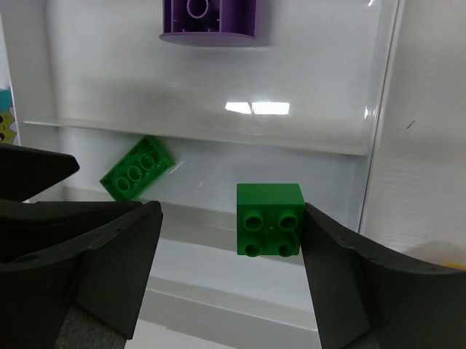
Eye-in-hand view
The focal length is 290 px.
In the camera's image, would moving the purple lego at <193, 22> straight to the left head it toward the green brick at <269, 209>? No
To crop away whatever lies beyond the green brick at <269, 209>, on the side opposite the purple lego at <193, 22>, which edge of the image would you trim, right or left? Right
Suppose the image is mirrored top-to-bottom; is the green brick at <269, 209> then positioned lower in it than the purple lego at <193, 22>? No
